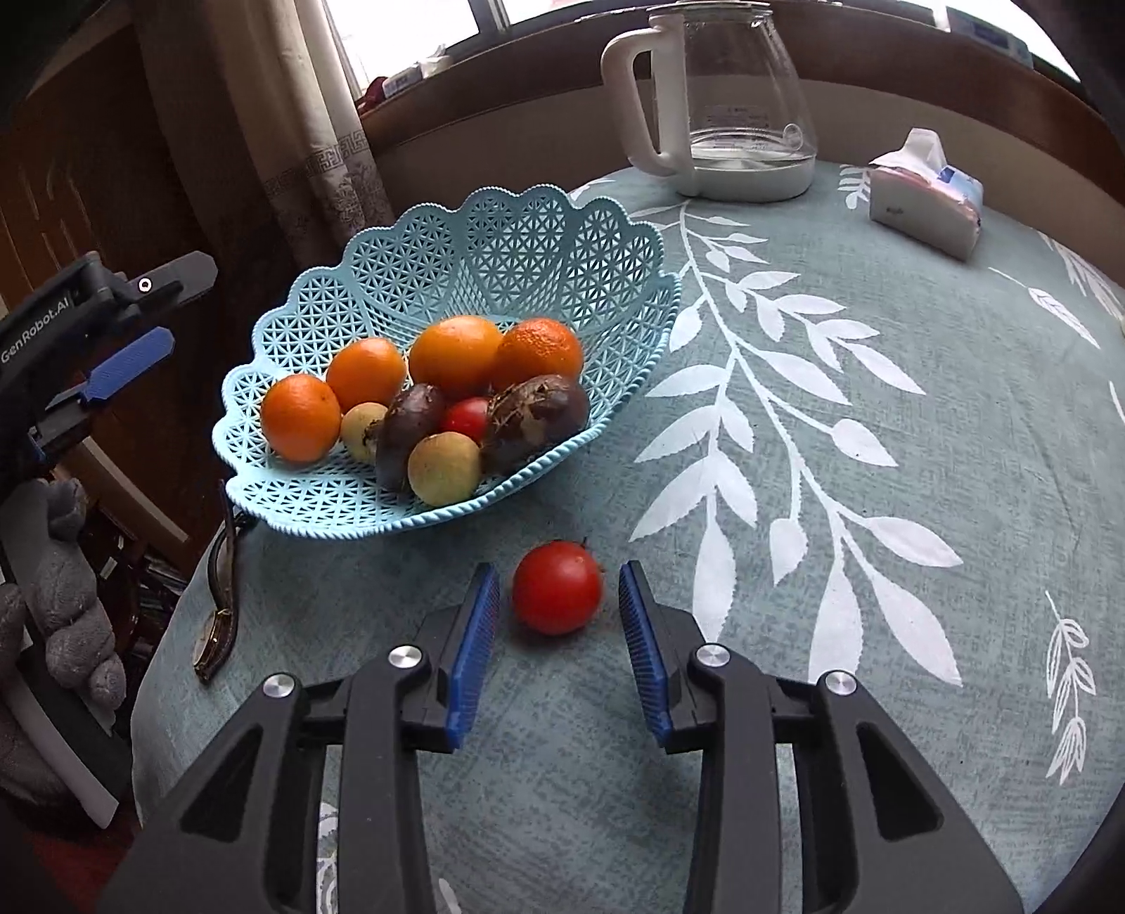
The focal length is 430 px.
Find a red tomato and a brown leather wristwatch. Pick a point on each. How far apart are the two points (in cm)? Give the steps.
Red tomato: at (557, 588), depth ≈ 11.3 cm
Brown leather wristwatch: at (220, 598), depth ≈ 15.2 cm
Offset across the image ≈ 16.5 cm
Depth offset = 15.2 − 11.3 = 3.9 cm
Straight-line distance = √(offset across the image² + depth offset²) = √(16.5² + 3.9²) = 17.0 cm
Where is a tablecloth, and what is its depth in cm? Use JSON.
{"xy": [844, 563], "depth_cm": 11.3}
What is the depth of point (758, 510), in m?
0.134
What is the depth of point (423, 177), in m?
0.717
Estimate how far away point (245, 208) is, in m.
0.814
